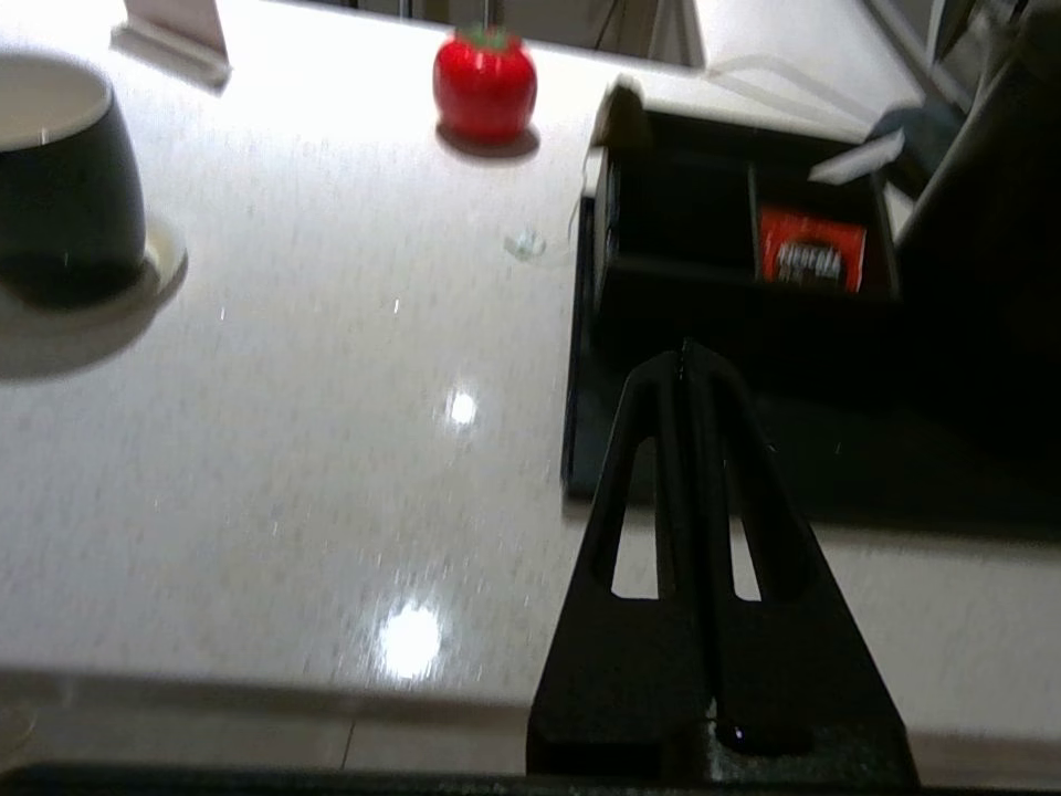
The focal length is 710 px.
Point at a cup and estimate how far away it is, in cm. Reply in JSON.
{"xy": [19, 178], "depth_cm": 29.6}
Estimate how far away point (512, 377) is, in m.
0.379
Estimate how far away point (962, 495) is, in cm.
36.0
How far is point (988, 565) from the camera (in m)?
0.343
